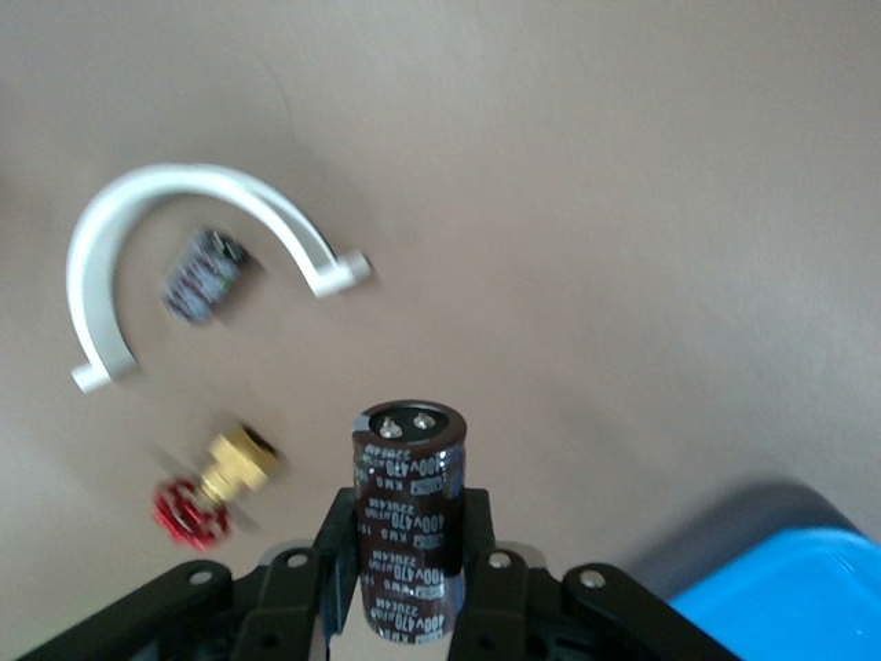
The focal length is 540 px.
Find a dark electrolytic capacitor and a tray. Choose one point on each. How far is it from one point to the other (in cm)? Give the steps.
Dark electrolytic capacitor: pixel (408, 522), depth ~ 13.3 cm
Tray: pixel (792, 592), depth ~ 31.6 cm
Offset across the image ~ 24.2 cm
Depth offset = 31.6 - 13.3 = 18.3 cm
Total distance = sqrt(offset across the image**2 + depth offset**2) = sqrt(24.2**2 + 18.3**2) = 30.3 cm
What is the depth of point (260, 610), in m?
0.10
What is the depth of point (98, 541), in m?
0.40
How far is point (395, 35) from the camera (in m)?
0.26
